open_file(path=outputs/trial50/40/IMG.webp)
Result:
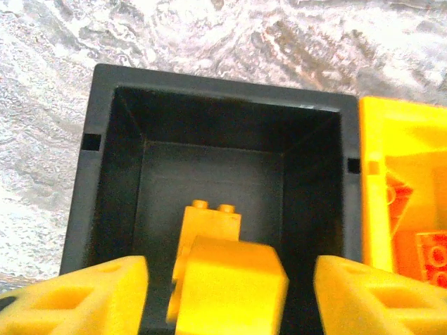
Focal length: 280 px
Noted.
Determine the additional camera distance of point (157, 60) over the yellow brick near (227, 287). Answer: I'd say 0.098 m.
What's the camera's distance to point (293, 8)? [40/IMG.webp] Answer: I'd say 0.227 m.
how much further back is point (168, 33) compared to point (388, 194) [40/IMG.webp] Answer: Around 0.031 m, I think.
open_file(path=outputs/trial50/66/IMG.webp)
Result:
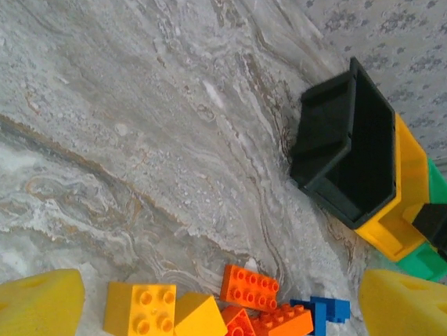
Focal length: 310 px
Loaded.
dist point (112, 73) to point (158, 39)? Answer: About 0.066 m apart.
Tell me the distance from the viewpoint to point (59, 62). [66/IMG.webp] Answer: 0.220 m from the camera.
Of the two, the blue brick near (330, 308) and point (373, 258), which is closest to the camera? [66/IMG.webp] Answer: Looks like the blue brick near (330, 308).
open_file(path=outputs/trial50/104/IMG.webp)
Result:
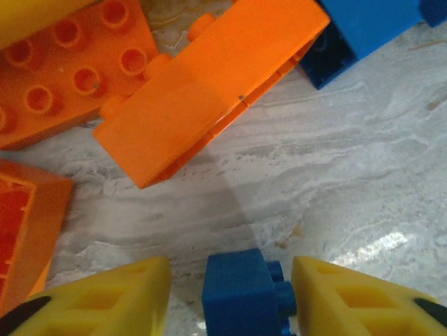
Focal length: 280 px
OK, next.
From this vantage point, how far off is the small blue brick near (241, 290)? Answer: 0.068 m, roughly.
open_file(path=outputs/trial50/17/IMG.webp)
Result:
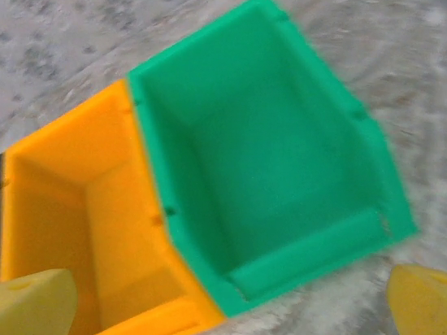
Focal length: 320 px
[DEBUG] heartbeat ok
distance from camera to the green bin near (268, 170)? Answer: Looks like 0.250 m.
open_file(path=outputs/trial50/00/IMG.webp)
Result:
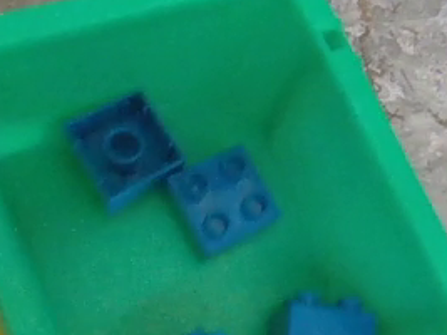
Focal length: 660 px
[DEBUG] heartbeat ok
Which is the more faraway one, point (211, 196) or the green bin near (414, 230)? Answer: That's point (211, 196).
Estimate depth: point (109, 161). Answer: I'd say 0.237 m.
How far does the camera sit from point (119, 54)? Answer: 0.212 m.
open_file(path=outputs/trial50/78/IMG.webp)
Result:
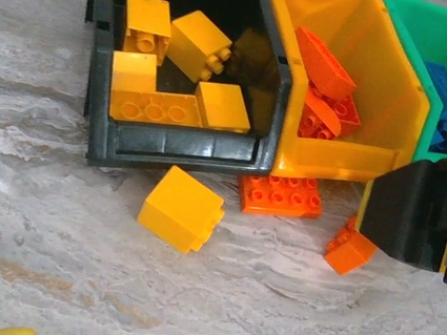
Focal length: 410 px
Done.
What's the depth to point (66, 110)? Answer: 0.288 m from the camera.
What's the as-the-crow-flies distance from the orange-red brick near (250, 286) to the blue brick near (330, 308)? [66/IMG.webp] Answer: About 0.111 m, straight-line.
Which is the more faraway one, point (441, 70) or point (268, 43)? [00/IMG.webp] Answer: That's point (441, 70).
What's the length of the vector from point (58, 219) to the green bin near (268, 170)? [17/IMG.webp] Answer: 0.179 m or so.
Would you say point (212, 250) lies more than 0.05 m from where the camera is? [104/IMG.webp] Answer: Yes.
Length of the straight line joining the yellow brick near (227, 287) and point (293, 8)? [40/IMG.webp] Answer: It comes to 0.223 m.
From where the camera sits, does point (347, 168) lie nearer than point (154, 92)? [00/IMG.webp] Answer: Yes.
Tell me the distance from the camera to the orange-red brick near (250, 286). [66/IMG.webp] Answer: It's 0.283 m away.
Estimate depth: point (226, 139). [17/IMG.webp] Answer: That's 0.275 m.
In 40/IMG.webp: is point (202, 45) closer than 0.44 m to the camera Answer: Yes.
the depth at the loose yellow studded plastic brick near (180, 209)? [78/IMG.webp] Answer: Estimated at 0.244 m.
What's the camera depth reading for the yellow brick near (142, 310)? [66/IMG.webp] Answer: Somewhere near 0.185 m.
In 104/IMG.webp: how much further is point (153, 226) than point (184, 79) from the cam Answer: 0.033 m behind.
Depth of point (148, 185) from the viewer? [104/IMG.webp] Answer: 0.075 m, roughly.
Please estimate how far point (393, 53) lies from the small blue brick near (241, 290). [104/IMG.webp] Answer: Around 0.097 m, point to point.
